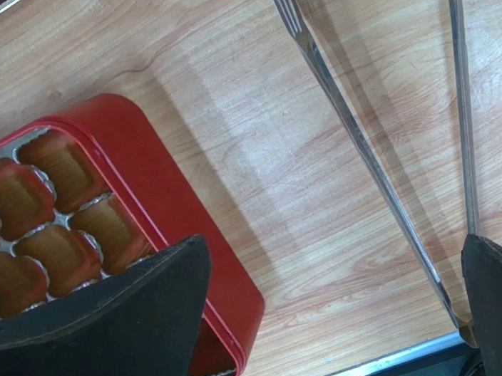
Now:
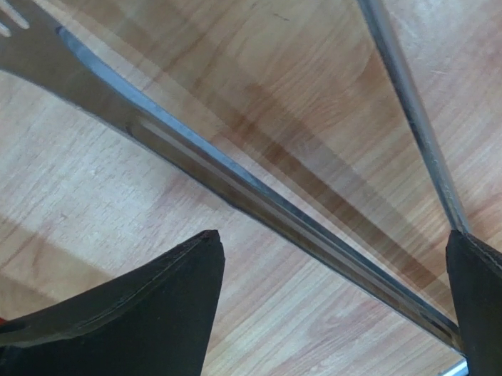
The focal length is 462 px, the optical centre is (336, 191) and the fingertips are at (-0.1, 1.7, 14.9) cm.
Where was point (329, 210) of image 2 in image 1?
[398, 183]
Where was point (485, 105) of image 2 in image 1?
out of view
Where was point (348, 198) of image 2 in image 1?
[411, 180]
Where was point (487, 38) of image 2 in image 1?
out of view
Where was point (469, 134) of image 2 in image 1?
[494, 165]
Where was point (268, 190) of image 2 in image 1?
[373, 157]
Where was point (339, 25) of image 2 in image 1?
[441, 79]
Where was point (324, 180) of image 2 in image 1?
[402, 163]
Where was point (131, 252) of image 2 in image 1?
[278, 168]
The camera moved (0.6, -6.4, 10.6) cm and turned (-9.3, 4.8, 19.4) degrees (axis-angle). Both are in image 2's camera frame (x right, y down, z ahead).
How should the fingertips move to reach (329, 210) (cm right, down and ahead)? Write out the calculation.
Match in image 1: (398, 183)
Lens distortion: small
With the camera's turn undone = (398, 183) rotated by (9.3, -4.8, -19.4) degrees = (341, 95)
Parallax in y = 95 - 210 = -115 px
Pixels from centre = 95 - 191 = -96 px
Depth = (focal length · move down - pixels from centre · move ahead) / parallax = (462 · (-6.4) - (-96) · 10.6) / (-115) = (-2956.8 - (-1017.6)) / (-115) = -1939.2 / (-115) = 16.9 cm
Right of the camera = (x - centre x) · depth / focal length = (329 - 336) · 16.9 / 462 = -0.3 cm
Down from the camera = (y - centre y) · depth / focal length = (210 - 191) · 16.9 / 462 = 0.7 cm
Offset = (right, down, depth) - fingertips = (-0.3, 0.7, 16.9) - (-0.1, 1.7, 14.9) = (-0.2, -1.0, 2.0) cm
Would closing now pinch that exact spot? no
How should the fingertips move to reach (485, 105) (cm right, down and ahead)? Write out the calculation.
Match in image 1: out of view, so can't triangulate
Depth by eye ≈ 15.6 cm
Right of the camera = (x - centre x) · depth / focal length = (485 - 336) · 15.6 / 462 = 5.0 cm
Down from the camera = (y - centre y) · depth / focal length = (105 - 191) · 15.6 / 462 = -2.9 cm
Offset = (right, down, depth) - fingertips = (5.0, -2.9, 15.6) - (-0.1, 1.7, 14.9) = (5.1, -4.6, 0.7) cm
Would closing now pinch that exact spot? no
